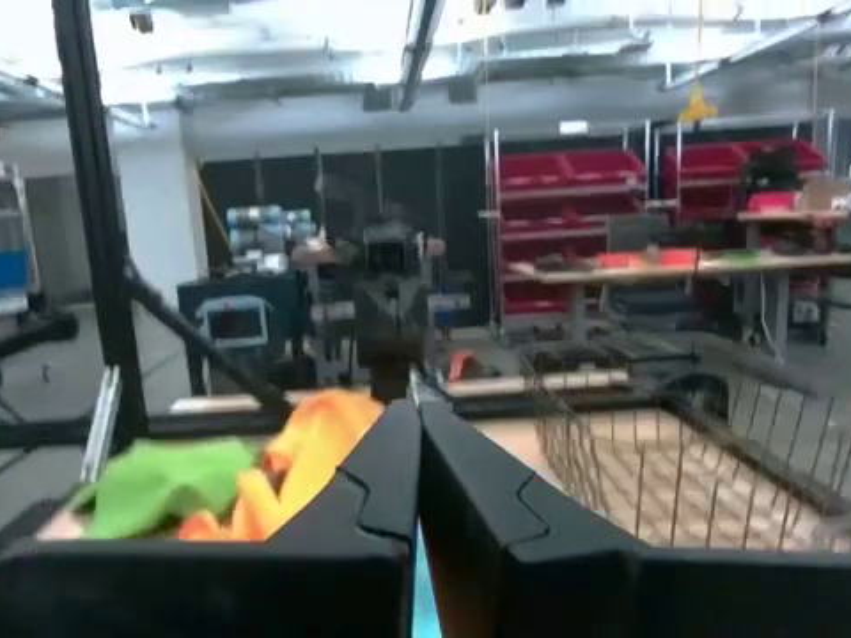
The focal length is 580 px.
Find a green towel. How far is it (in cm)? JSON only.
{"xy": [163, 481], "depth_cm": 56.0}
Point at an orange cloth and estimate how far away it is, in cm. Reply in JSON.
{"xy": [334, 417], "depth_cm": 61.8}
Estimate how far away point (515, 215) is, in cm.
410.0
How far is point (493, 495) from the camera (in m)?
0.069
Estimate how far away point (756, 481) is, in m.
0.548
